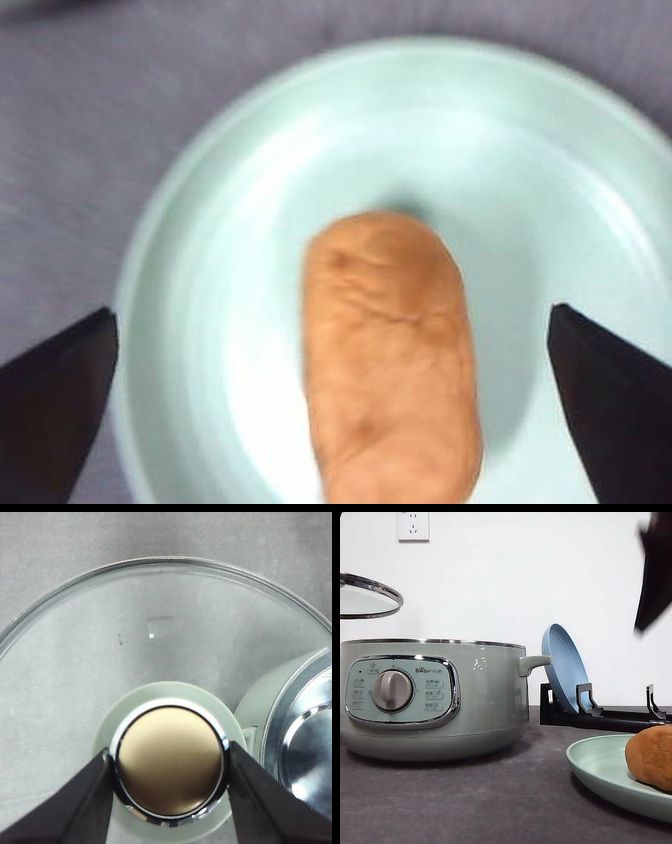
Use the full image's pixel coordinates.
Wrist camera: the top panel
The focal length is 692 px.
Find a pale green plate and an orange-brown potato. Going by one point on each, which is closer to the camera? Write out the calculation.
Pale green plate: pixel (597, 180), depth ≈ 22.8 cm
Orange-brown potato: pixel (389, 368), depth ≈ 18.6 cm
Compare the depths: 18.6 < 22.8
Closer: orange-brown potato
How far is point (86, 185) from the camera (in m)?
0.274
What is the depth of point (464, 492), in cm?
19.0
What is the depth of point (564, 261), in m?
0.230
